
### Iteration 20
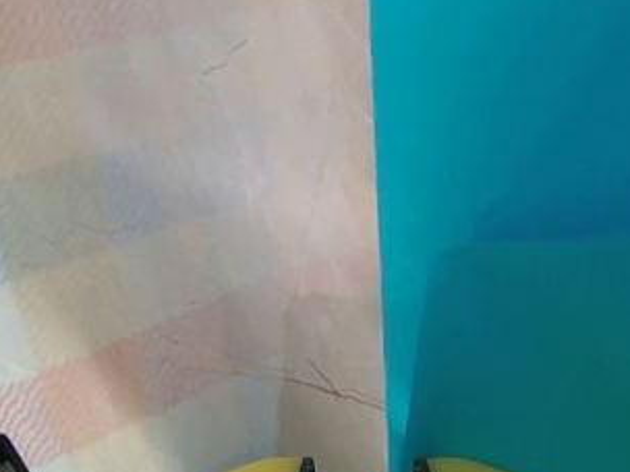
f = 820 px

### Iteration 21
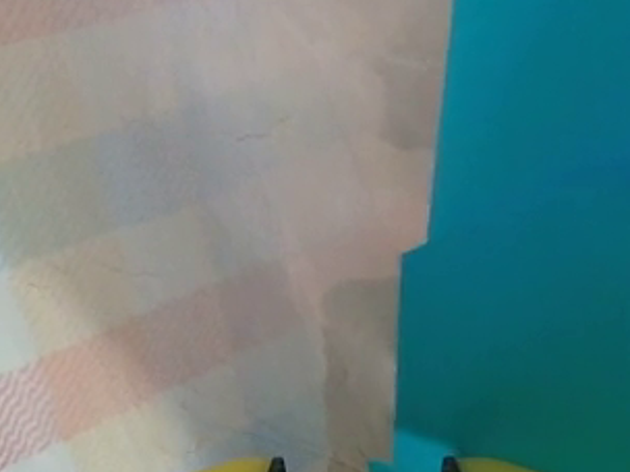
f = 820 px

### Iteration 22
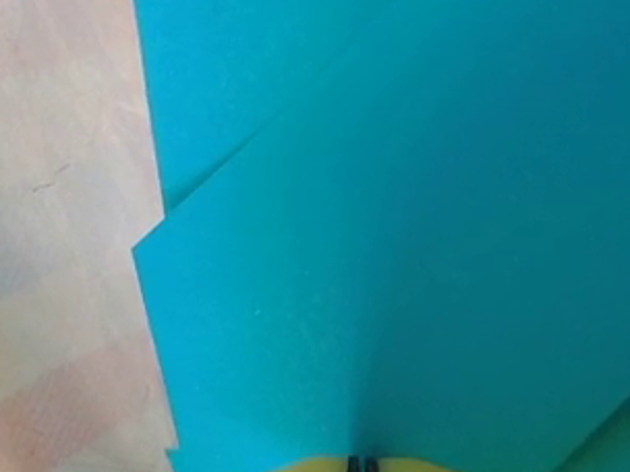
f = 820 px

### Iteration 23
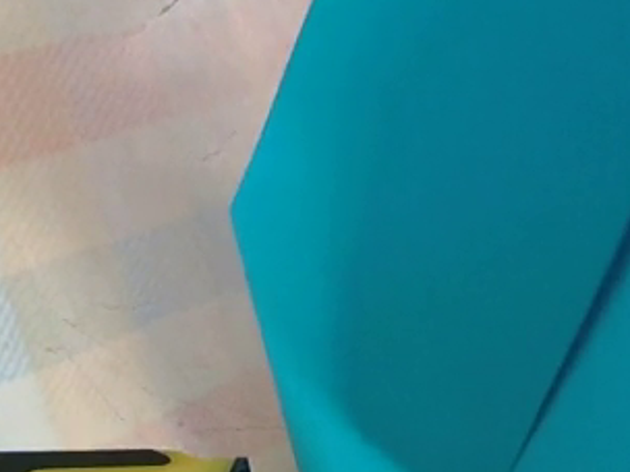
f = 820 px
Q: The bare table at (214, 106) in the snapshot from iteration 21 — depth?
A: I'd say 123mm.
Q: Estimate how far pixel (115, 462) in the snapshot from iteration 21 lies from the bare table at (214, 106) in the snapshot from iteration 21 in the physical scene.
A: roughly 176mm
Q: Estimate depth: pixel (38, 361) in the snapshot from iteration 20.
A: I'd say 320mm.
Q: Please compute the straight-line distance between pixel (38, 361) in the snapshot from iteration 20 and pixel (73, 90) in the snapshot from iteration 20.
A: Just about 165mm.
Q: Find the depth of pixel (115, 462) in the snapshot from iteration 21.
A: It's about 265mm away.
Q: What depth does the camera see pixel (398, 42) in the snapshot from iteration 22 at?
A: 65mm from the camera.
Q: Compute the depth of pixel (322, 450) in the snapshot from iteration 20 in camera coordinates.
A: 138mm, roughly.
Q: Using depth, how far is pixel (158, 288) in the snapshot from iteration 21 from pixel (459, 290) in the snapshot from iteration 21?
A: Roughly 97mm.
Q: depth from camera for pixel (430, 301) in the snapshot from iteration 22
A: The camera is 74mm from pixel (430, 301) in the snapshot from iteration 22.
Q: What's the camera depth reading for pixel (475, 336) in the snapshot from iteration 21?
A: Roughly 89mm from the viewpoint.
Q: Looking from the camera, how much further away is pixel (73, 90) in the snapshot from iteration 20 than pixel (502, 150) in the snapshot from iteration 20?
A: About 111mm further away.
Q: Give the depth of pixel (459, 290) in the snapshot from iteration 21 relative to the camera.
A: That's 89mm.
